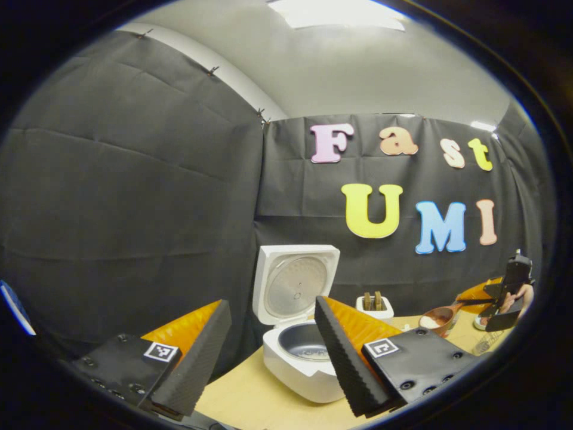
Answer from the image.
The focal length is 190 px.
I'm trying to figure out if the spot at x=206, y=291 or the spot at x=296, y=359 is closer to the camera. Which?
The spot at x=296, y=359
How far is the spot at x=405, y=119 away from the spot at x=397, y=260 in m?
1.071 metres
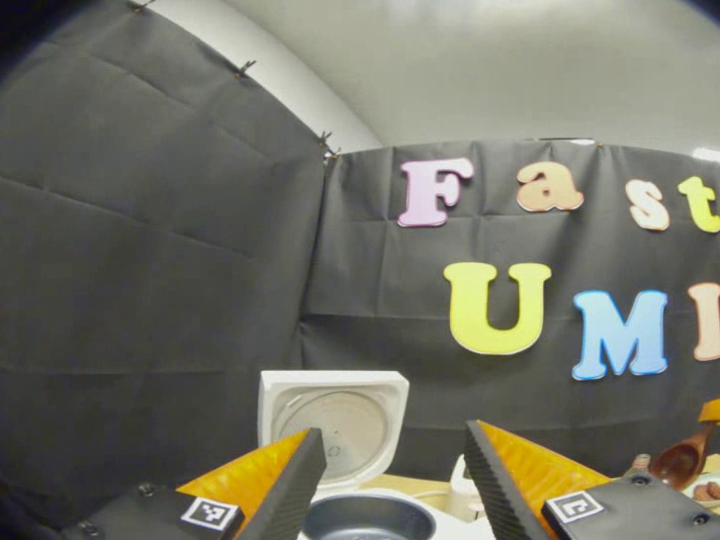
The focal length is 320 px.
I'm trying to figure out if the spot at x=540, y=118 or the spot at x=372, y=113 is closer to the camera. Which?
The spot at x=540, y=118
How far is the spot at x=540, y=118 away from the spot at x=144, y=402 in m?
3.378 metres
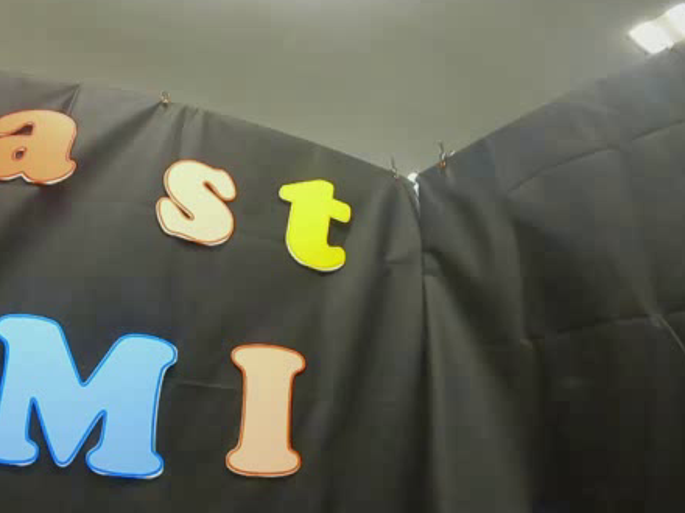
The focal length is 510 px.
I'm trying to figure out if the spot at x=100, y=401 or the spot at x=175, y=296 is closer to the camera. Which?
The spot at x=100, y=401
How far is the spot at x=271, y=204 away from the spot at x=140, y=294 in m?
0.436 metres
